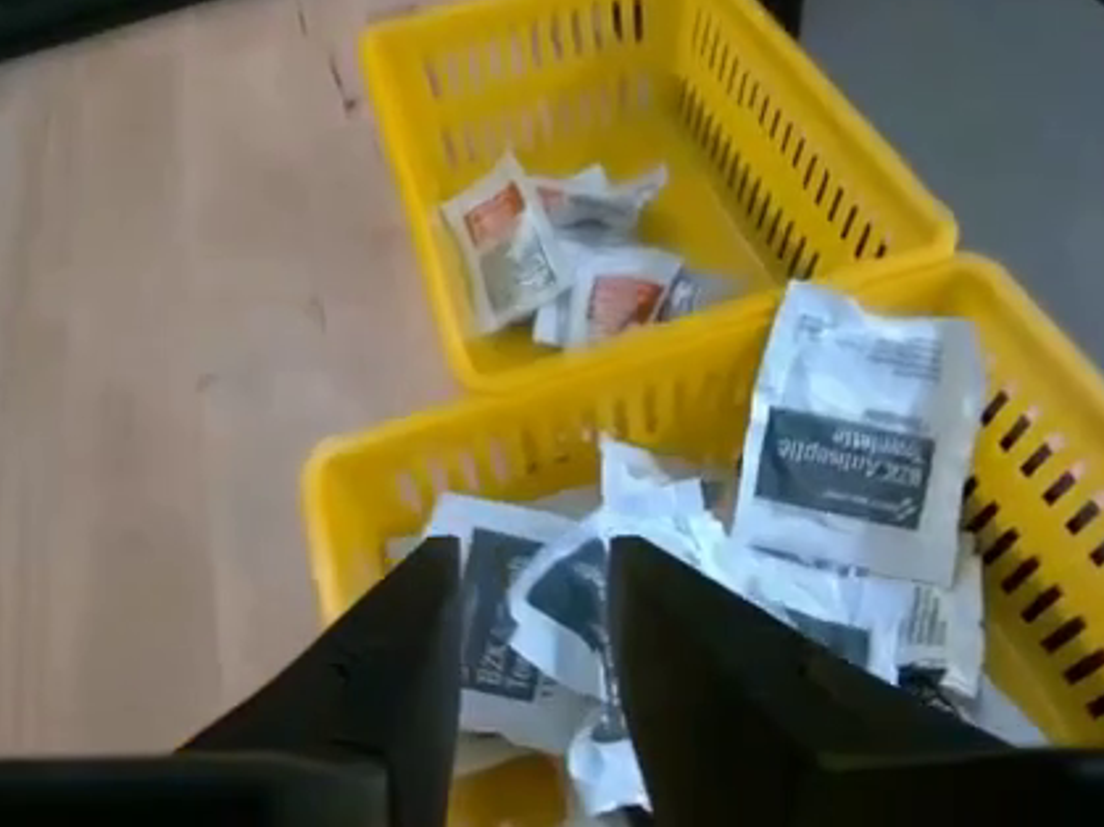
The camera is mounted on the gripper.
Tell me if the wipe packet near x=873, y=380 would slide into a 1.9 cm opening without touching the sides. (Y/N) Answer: N
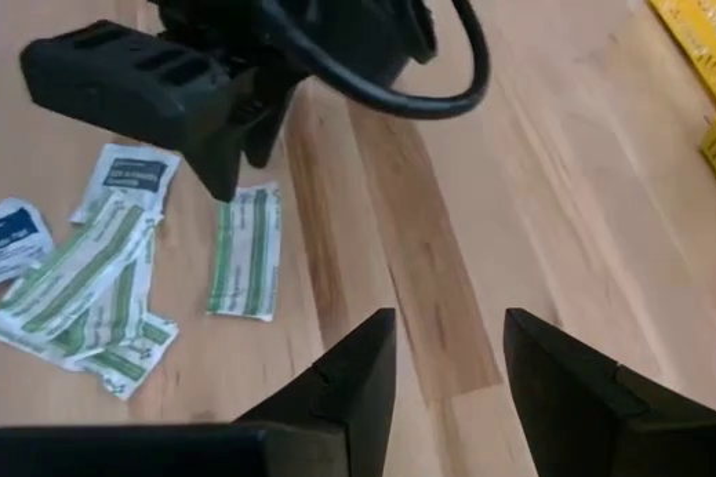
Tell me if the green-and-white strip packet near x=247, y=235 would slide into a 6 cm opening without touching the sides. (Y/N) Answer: Y
